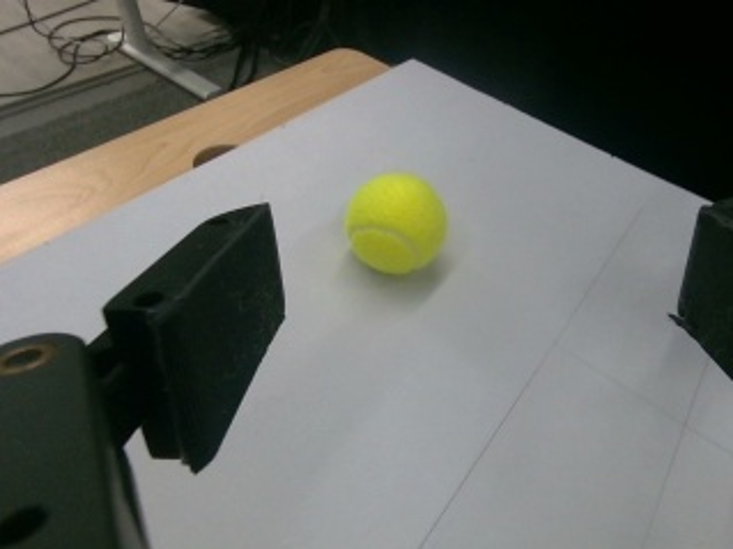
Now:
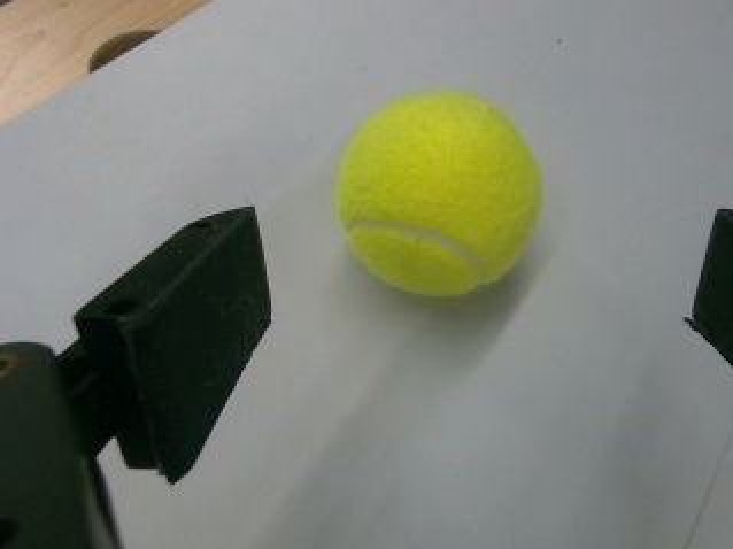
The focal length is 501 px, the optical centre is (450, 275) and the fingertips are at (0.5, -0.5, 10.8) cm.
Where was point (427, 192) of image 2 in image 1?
[391, 210]
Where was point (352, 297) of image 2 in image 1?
[348, 279]
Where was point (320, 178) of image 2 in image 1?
[330, 222]
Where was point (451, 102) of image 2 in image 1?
[403, 175]
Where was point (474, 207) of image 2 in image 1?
[413, 219]
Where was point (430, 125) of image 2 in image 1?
[392, 183]
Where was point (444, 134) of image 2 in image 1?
[399, 187]
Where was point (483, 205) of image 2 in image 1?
[417, 218]
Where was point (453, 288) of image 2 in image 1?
[402, 267]
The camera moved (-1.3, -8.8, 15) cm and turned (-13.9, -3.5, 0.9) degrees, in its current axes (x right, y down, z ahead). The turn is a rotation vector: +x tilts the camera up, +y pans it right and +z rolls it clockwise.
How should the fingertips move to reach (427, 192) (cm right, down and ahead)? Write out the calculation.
Same point in image 1: (391, 210)
Lens distortion: small
With the camera's turn undone = (391, 210) rotated by (13.9, 3.5, -0.9) degrees = (417, 81)
Shift in y = 81 - 192 = -111 px
Pixels from centre = 81 - 275 = -194 px
Depth = (focal length * move down - pixels from centre * move ahead) / shift = (501 * (-8.8) - (-194) * 15) / (-111) = (-4408.8 - (-2910)) / (-111) = -1498.8 / (-111) = 13.5 cm
Right of the camera = (x - centre x) * depth / focal length = (427 - 450) * 13.5 / 501 = -0.6 cm
Down from the camera = (y - centre y) * depth / focal length = (192 - 275) * 13.5 / 501 = -2.2 cm
From the fingertips = (right, down, depth) - fingertips = (-0.6, -2.2, 13.5) - (0.5, -0.5, 10.8) = (-1.1, -1.7, 2.7) cm
Would the fingertips close on that exact spot? no
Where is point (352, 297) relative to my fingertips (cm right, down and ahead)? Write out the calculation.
Same point in image 1: (348, 279)
Lens distortion: small
With the camera's turn undone = (348, 279) rotated by (13.9, 3.5, -0.9) degrees = (376, 157)
Shift in y = 157 - 297 = -140 px
Pixels from centre = 157 - 275 = -118 px
Depth = (focal length * move down - pixels from centre * move ahead) / shift = (501 * (-8.8) - (-118) * 15) / (-140) = (-4408.8 - (-1770)) / (-140) = -2638.8 / (-140) = 18.8 cm
Right of the camera = (x - centre x) * depth / focal length = (352 - 450) * 18.8 / 501 = -3.7 cm
Down from the camera = (y - centre y) * depth / focal length = (297 - 275) * 18.8 / 501 = 0.8 cm
From the fingertips = (right, down, depth) - fingertips = (-3.7, 0.8, 18.8) - (0.5, -0.5, 10.8) = (-4.2, 1.3, 8.0) cm
Would the fingertips close on that exact spot? no
